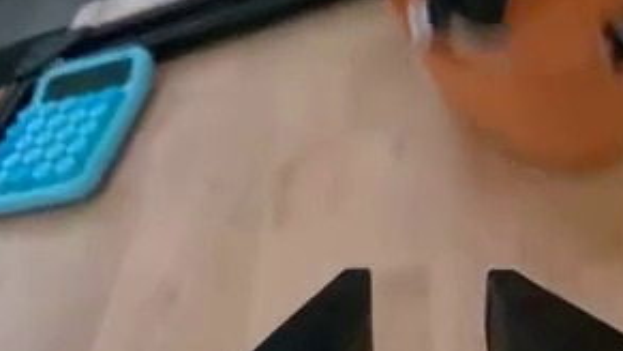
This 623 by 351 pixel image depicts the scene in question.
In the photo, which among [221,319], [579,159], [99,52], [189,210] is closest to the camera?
[579,159]

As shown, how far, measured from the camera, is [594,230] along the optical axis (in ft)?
0.992

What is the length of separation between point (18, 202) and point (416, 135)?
0.919ft

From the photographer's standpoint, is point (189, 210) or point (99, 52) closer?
point (189, 210)

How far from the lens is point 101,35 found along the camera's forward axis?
65.1 cm

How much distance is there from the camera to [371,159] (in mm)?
401

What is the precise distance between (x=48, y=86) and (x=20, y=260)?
0.179 m

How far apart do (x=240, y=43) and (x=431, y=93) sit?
0.672 ft

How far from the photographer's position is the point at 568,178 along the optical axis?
1.084 ft

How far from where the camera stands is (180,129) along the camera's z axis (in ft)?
1.673

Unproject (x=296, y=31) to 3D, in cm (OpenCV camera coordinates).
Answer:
(-1.1, -11.3, 54.9)

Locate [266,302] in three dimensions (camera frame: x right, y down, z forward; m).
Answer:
(-0.022, 0.064, 0.355)

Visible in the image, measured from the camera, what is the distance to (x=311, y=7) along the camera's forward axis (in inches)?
22.00

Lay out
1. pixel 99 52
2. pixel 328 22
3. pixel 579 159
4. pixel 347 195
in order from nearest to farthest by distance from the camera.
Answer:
1. pixel 579 159
2. pixel 347 195
3. pixel 328 22
4. pixel 99 52

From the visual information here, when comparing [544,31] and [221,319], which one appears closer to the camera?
[221,319]

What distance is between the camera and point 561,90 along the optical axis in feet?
0.994

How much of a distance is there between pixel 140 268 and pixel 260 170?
0.091 m

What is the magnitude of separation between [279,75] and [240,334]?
8.78 inches

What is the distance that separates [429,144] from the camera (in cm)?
38.9

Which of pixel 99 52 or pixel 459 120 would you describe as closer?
pixel 459 120

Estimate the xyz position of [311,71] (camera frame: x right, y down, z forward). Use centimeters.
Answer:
(0.1, -7.3, 49.5)

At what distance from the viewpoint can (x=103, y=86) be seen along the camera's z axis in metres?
0.556

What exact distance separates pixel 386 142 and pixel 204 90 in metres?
0.186
